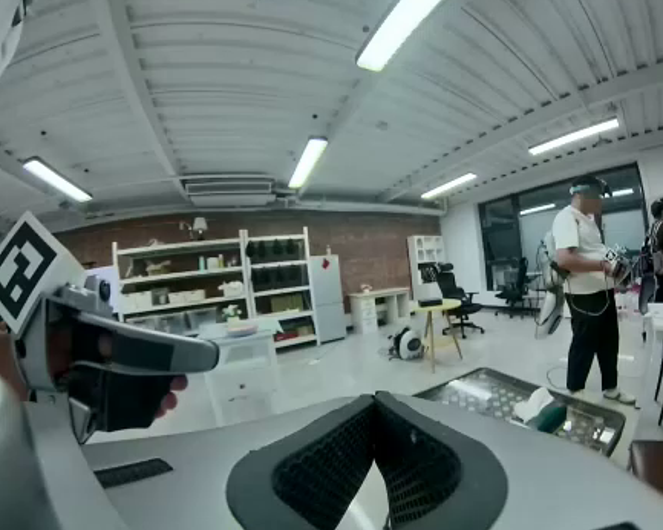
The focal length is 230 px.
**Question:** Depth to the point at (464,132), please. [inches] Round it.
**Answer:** 101 inches

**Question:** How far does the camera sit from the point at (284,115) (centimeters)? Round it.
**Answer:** 233 centimeters

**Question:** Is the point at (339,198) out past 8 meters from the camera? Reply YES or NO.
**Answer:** NO

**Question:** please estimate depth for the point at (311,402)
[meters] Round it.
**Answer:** 2.02 meters

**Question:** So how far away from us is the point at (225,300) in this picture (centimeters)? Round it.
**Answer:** 362 centimeters

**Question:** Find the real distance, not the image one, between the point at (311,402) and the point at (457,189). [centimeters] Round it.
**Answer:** 517 centimeters

